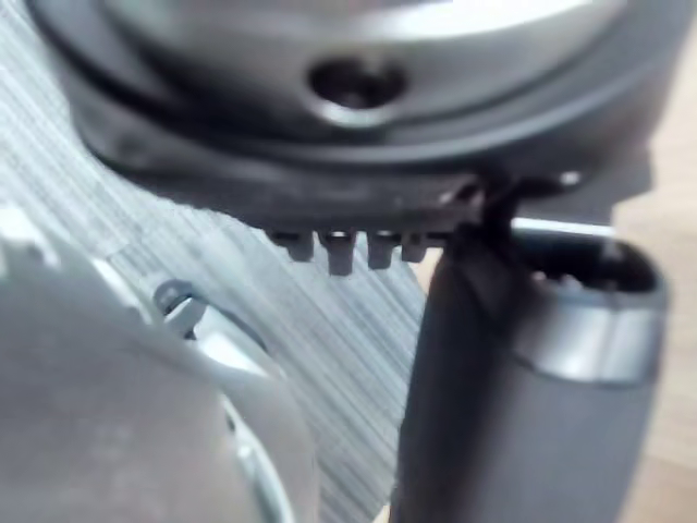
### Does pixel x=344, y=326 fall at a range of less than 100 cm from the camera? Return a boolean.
true

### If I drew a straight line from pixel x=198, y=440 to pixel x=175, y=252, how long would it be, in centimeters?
41.4 cm

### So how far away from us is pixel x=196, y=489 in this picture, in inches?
5.0 in

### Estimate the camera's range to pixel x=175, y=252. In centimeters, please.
48.1 cm

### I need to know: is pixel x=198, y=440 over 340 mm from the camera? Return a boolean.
false

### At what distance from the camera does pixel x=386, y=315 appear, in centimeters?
59.9 cm

